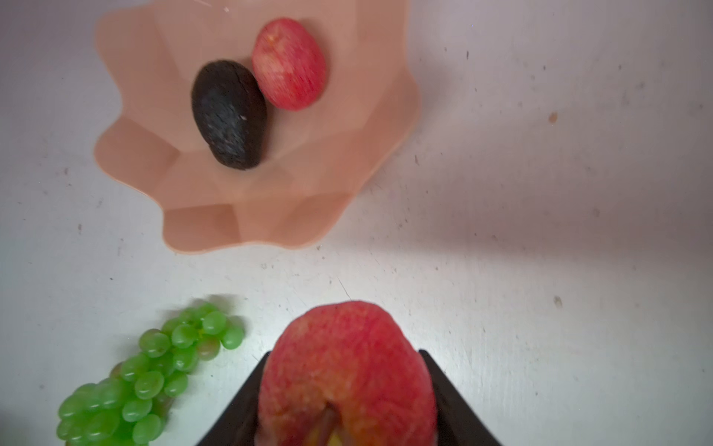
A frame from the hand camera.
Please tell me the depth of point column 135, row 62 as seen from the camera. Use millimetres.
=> 217 mm.
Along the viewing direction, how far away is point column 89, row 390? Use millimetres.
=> 205 mm.
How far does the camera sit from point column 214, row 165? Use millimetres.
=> 230 mm.
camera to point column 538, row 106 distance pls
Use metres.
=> 0.204 m.
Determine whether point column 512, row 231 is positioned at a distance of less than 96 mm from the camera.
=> No.
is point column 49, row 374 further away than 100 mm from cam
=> Yes.
